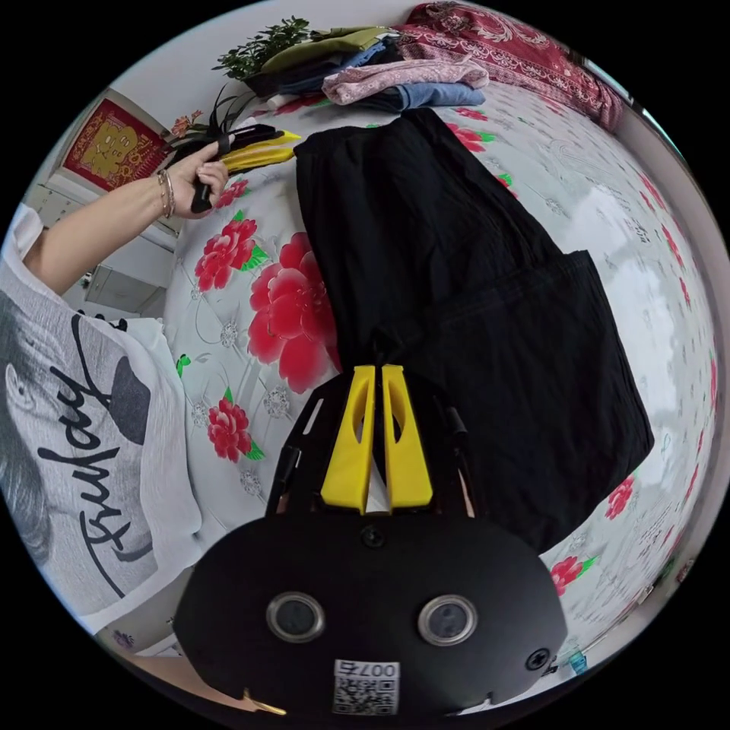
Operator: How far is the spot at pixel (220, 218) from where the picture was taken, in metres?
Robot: around 0.30 metres
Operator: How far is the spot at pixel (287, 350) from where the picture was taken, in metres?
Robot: around 0.23 metres
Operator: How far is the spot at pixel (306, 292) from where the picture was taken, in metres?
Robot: around 0.24 metres
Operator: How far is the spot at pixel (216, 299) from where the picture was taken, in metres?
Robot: around 0.27 metres
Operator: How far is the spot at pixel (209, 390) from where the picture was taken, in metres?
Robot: around 0.26 metres
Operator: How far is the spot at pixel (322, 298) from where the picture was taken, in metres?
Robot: around 0.23 metres
